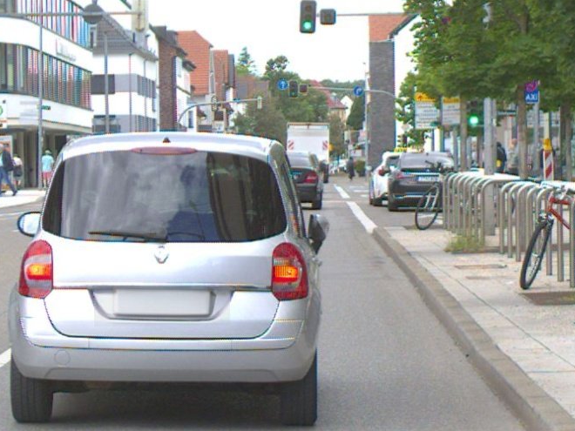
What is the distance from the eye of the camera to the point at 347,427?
51.4 ft

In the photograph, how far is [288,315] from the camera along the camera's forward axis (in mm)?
15129

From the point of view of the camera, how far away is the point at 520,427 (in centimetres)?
1577

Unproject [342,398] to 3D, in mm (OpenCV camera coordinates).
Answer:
(321, 1062, 17468)

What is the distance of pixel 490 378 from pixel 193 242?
4199mm

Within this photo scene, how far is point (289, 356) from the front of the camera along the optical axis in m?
15.1

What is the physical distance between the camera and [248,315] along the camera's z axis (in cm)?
1507

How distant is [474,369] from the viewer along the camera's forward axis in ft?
64.3

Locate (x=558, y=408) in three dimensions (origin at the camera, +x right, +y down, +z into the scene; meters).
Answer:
(1.41, 1.00, 15.65)

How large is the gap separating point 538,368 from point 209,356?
3.65 meters

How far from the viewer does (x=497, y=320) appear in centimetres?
2278

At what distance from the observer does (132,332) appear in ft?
49.3

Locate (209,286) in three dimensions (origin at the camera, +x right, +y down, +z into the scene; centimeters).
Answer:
(-39, 35, 1500)

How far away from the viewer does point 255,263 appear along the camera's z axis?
15.2 meters

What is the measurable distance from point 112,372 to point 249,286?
0.82 metres
